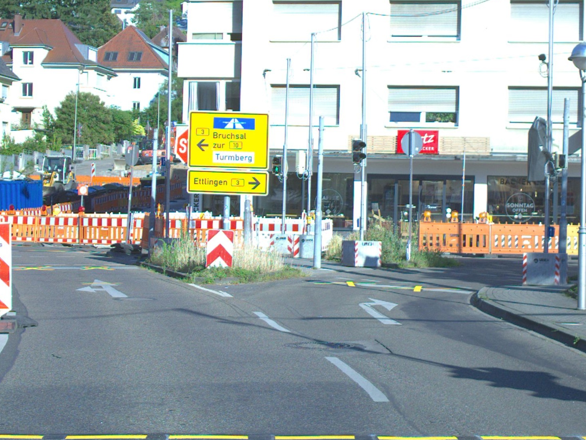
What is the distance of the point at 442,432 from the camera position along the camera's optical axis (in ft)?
30.9

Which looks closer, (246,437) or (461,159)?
(246,437)

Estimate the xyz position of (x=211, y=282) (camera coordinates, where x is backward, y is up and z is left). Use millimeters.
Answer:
(-26087, -1163, 1542)

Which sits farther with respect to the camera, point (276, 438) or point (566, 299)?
point (566, 299)

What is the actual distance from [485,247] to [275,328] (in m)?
25.8

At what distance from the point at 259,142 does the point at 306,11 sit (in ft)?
70.2

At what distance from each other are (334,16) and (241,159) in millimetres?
21390

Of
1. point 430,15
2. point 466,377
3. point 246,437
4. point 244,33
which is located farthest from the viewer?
point 244,33

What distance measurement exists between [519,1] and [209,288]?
26.9 metres

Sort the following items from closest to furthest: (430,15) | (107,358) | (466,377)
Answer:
(466,377)
(107,358)
(430,15)

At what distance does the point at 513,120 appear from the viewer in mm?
48176

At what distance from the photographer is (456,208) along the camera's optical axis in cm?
4865

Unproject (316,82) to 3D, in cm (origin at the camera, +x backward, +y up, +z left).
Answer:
(-4944, 488, -84)

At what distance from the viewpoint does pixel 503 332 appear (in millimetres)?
17340

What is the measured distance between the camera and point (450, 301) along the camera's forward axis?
22.5m

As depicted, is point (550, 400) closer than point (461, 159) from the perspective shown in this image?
Yes

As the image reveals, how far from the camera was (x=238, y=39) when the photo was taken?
5086 cm

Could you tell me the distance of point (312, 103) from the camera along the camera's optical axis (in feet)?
163

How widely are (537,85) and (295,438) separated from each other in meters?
40.3

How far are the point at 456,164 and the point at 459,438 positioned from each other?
130 ft

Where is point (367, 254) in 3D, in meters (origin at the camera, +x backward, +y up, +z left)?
(-32.66, -0.80, -1.75)

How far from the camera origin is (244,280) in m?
26.5

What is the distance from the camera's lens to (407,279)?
28.5 m
